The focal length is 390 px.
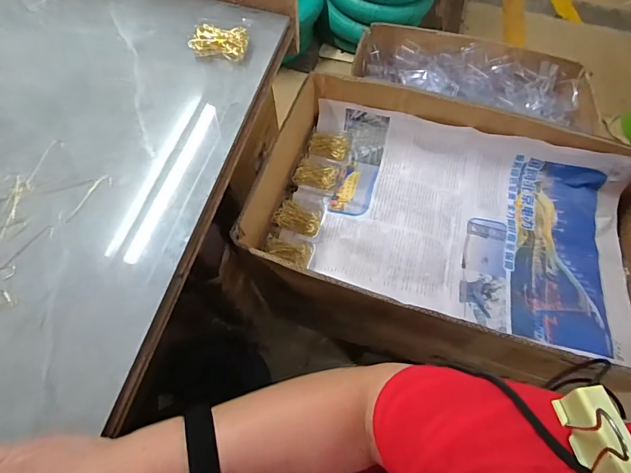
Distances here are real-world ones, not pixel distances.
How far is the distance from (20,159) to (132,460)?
0.355 meters

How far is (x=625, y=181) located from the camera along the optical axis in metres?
0.595

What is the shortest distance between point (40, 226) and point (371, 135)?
502 millimetres

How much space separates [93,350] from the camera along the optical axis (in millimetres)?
388

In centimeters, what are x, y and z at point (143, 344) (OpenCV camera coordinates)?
(-15.6, 9.7, 38.9)

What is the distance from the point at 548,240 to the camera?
1.986ft

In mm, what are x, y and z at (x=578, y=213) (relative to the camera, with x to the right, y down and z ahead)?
(458, -40, 629)

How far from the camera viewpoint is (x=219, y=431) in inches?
13.02

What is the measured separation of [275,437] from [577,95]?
3.784ft

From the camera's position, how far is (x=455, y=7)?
1805 millimetres

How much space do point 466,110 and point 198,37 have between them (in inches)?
16.71

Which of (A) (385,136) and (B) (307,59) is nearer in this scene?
(A) (385,136)

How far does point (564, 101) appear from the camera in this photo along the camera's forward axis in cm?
102.6

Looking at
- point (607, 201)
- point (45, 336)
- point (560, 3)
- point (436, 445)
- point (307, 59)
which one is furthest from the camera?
point (560, 3)

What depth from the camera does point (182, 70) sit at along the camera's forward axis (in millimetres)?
528

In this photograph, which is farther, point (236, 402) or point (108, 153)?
point (108, 153)

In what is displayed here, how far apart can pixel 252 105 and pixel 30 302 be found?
31.6cm

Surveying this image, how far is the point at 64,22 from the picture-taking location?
567 millimetres

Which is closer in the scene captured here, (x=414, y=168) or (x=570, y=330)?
(x=570, y=330)

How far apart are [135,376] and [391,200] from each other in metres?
0.435

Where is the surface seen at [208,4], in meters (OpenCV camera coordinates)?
(-0.161, -0.358, 0.585)

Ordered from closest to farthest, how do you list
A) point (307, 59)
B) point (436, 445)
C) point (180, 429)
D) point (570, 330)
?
point (436, 445) < point (180, 429) < point (570, 330) < point (307, 59)

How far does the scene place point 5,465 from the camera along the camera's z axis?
1.085 feet
